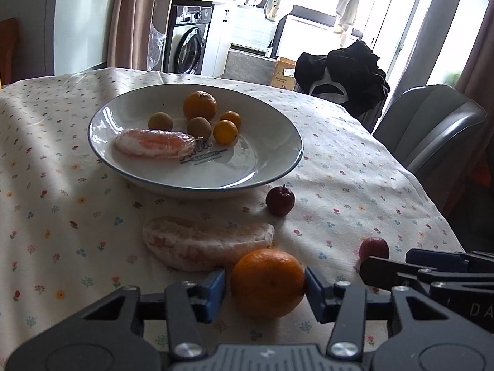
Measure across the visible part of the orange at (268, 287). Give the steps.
True size ≈ 3.9 cm
Edge pixels: (263, 248), (273, 319)
Size in pixels = √((273 − 263)² + (319 − 248)²) = 72 px
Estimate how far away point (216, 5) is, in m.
1.63
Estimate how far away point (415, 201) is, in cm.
30.4
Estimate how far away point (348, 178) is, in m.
0.29
